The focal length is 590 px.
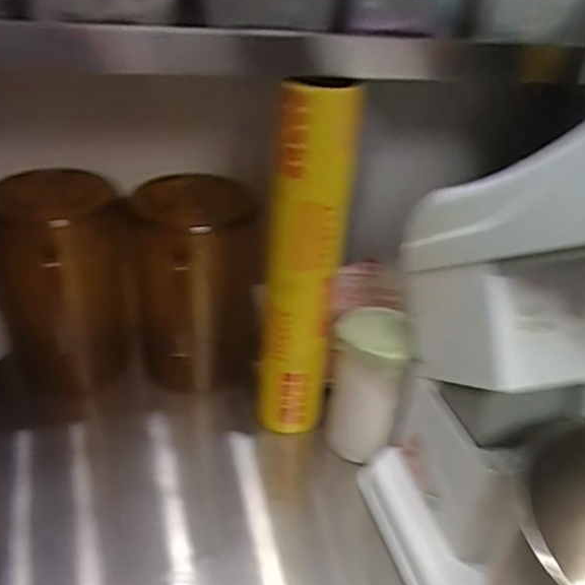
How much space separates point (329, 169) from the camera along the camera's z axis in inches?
24.73

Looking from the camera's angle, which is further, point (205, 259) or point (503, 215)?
point (205, 259)

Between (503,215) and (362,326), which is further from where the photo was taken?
(362,326)

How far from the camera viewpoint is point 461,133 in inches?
36.30

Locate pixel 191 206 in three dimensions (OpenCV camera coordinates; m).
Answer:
(-0.127, -0.107, 0.733)

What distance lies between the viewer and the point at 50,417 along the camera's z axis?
90.4cm

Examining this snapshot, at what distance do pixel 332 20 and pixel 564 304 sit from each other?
355 millimetres

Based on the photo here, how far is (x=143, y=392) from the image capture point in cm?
89.1

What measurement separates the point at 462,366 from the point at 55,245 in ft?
1.622

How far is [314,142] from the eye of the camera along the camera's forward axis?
591mm

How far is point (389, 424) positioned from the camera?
750 millimetres

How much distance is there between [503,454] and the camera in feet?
1.849

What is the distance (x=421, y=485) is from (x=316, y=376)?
19.0cm

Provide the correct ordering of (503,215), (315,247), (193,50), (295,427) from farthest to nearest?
(295,427)
(315,247)
(193,50)
(503,215)

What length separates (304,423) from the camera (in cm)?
81.5

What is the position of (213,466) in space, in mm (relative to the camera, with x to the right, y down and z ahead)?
(-104, 230, 773)

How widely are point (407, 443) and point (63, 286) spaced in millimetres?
484

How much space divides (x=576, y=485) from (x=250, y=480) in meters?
0.398

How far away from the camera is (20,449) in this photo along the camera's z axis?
0.753 meters

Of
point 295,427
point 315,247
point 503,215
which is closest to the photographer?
point 503,215

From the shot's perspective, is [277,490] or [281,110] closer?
[281,110]

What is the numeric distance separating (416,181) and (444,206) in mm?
380

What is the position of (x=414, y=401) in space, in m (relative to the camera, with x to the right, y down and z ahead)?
(0.142, 0.126, 0.678)
